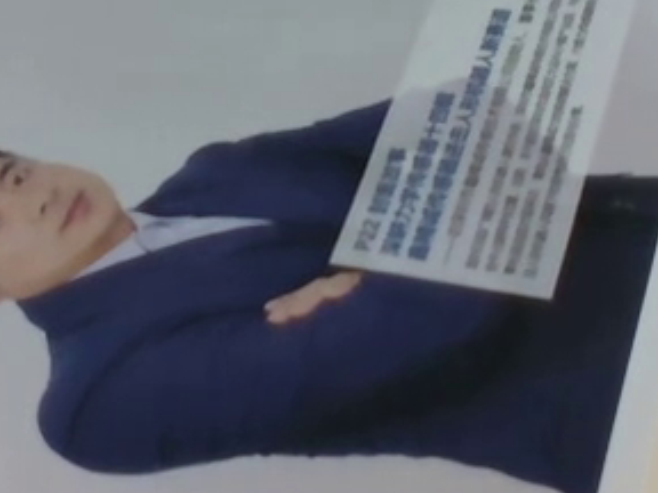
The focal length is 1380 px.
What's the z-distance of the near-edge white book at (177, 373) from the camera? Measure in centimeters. The near-edge white book at (177, 373) sits about 30.0 centimeters away.
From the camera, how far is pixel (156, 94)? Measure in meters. Roughly 0.357 meters.
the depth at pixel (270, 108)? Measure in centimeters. Around 34.7 centimeters.
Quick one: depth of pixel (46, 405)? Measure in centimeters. Its depth is about 29.9 centimeters.
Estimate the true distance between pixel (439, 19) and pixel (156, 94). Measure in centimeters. Roughly 7.5 centimeters in a straight line.
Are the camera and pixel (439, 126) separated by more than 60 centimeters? Nope
